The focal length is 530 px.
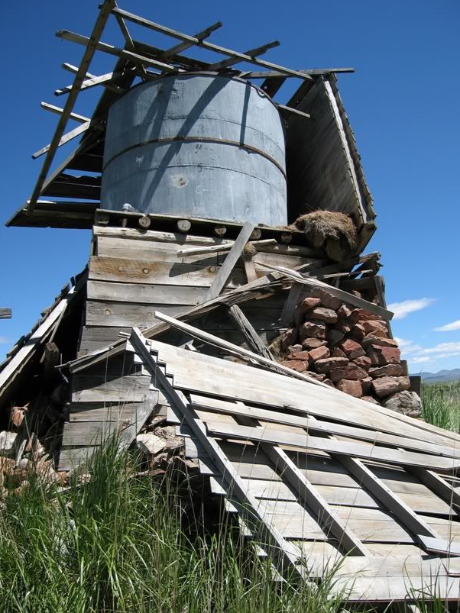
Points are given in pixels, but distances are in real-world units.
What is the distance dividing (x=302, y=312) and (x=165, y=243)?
1.98m

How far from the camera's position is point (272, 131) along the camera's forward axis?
27.0 feet

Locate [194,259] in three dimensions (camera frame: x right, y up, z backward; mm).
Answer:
(-458, 611, -6780)

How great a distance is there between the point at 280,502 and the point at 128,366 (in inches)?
134

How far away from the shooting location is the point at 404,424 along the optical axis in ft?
15.7

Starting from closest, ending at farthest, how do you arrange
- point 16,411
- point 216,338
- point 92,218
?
point 216,338
point 16,411
point 92,218

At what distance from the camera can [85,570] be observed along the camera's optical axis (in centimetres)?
287

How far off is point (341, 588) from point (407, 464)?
1492mm

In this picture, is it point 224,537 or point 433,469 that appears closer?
point 224,537

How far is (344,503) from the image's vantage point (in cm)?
334

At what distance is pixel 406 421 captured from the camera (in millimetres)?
5004

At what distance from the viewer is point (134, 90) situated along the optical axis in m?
7.72

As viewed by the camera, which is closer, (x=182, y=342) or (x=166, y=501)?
(x=166, y=501)

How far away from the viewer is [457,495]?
12.5 feet

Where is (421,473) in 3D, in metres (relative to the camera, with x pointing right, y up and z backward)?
(1.45, -1.27, -3.97)

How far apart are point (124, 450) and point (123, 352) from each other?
83.5 inches

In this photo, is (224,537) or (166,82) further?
(166,82)

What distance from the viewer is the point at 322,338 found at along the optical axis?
6.66 metres

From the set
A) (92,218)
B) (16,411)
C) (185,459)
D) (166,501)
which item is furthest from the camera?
(92,218)

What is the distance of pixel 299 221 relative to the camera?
296 inches

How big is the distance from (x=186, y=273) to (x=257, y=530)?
424 cm

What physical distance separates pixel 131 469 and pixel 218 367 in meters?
1.04

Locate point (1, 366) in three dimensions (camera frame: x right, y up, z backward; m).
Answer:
(-2.74, -0.71, -6.29)
